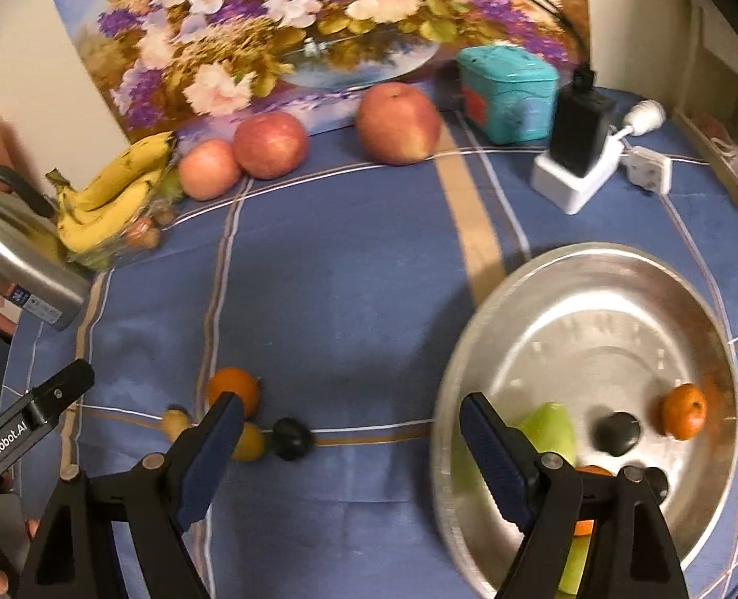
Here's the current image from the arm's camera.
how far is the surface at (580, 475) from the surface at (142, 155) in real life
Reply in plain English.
Straight-line distance, the surface at (142, 155) to the surface at (580, 475): 15.6 inches.
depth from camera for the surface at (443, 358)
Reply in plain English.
The distance from the camera to the surface at (443, 358) is 7.3 inches.
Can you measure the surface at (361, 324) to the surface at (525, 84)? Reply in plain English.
Taking depth into account, the surface at (361, 324) and the surface at (525, 84) are 9.6 inches apart.
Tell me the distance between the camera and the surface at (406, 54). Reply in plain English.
The z-distance from the camera to the surface at (406, 54) is 10.0 inches.
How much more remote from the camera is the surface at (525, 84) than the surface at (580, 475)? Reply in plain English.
Depth-wise, the surface at (525, 84) exceeds the surface at (580, 475) by 5.5 inches.
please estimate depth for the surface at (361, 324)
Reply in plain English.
The z-distance from the camera to the surface at (361, 324) is 8.1 inches.
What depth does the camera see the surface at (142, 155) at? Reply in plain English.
The surface at (142, 155) is at a depth of 9.6 inches.
